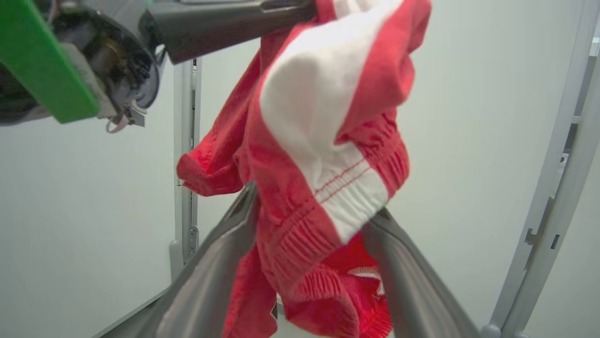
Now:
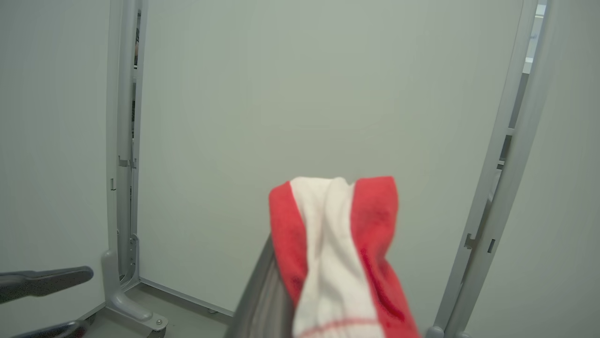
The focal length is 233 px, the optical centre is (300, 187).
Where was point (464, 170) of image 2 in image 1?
[524, 162]
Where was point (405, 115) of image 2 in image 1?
[459, 107]
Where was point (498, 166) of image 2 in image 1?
[561, 160]
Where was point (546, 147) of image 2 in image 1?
out of view
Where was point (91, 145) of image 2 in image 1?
[162, 147]
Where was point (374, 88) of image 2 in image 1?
[425, 82]
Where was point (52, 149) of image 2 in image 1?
[132, 150]
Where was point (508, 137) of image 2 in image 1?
[573, 126]
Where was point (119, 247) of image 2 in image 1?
[182, 238]
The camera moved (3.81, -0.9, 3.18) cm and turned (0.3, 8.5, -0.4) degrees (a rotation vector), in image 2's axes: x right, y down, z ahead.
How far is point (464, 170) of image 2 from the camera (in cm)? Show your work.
In image 1: (524, 162)
Lens distortion: too large to triangulate
Depth ≈ 54.4 cm
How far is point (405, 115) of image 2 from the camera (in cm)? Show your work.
In image 1: (459, 107)
Lens distortion: small
Corrected for the turn = (459, 107) rotated by (-0.3, -8.5, 0.4) degrees = (413, 116)
Disparity in x = 413 − 405 = 8 px, too small to triangulate
Depth ≈ 55.5 cm
